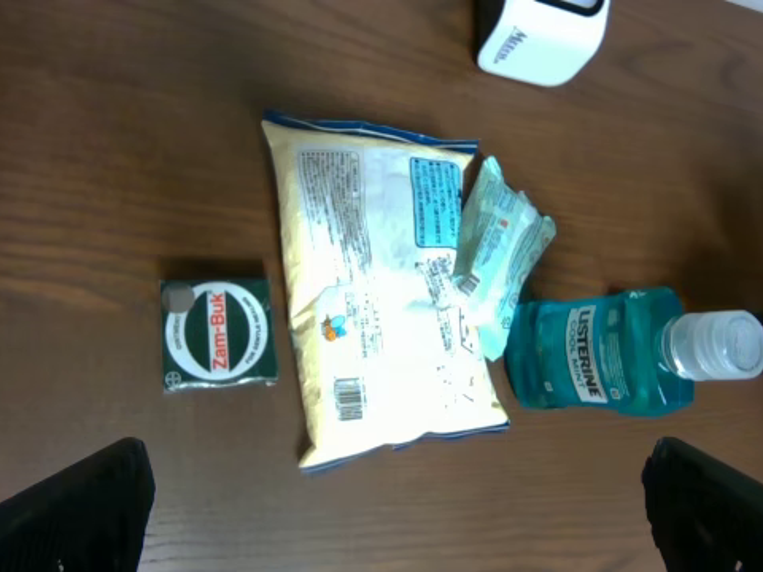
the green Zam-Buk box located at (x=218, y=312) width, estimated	0.058 metres
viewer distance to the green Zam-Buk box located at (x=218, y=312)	0.293 metres
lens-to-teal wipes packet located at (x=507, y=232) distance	0.361 metres
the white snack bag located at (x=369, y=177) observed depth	0.295 metres
